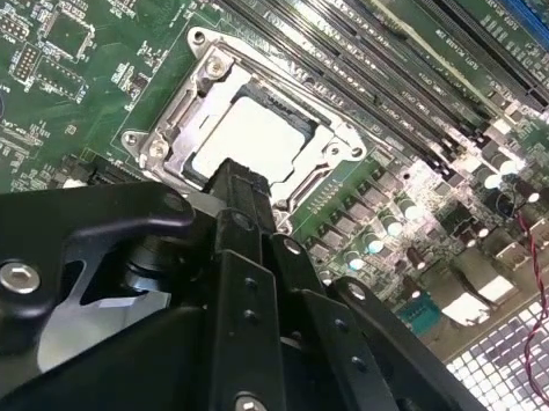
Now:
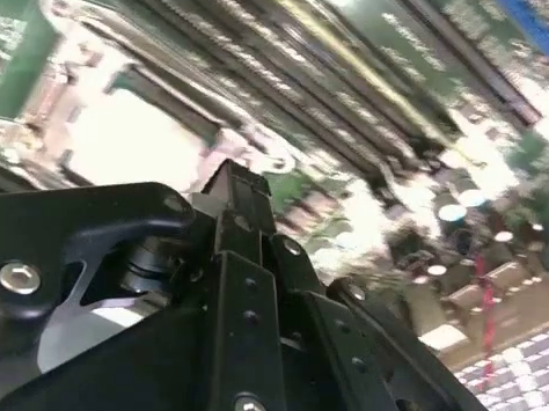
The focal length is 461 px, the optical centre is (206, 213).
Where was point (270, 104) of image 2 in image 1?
[354, 104]
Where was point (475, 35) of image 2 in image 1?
[500, 40]
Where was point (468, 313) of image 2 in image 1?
[511, 268]
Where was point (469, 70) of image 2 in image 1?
[500, 64]
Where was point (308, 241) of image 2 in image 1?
[376, 219]
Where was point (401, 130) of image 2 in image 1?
[451, 117]
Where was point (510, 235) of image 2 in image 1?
[538, 196]
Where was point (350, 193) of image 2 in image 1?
[410, 174]
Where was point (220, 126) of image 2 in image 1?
[317, 124]
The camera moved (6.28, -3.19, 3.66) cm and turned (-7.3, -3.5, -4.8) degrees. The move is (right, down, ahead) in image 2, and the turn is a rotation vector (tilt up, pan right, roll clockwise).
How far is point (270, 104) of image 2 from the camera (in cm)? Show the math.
In image 1: (354, 104)
Lens distortion: small
Corrected for the turn = (354, 104) rotated by (7.3, 3.5, 4.8) degrees = (404, 51)
Parallax in x = 404 - 270 = 134 px
Pixels from centre = 404 - 206 = 198 px
Depth = (focal length * move right - pixels from centre * move ahead) / parallax = (461 * 6.28 - 198 * 3.66) / 134 = (2895.08 - 724.68) / 134 = 2170.4 / 134 = 16.2 cm
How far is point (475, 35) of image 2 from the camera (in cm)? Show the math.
In image 1: (500, 40)
Lens distortion: small
Corrected for the turn = (500, 40) rotated by (7.3, 3.5, 4.8) degrees = (578, -11)
Parallax in x = 578 - 475 = 103 px
Pixels from centre = 578 - 206 = 372 px
Depth = (focal length * move right - pixels from centre * move ahead) / parallax = (461 * 6.28 - 372 * 3.66) / 103 = (2895.08 - 1361.52) / 103 = 1533.56 / 103 = 14.9 cm
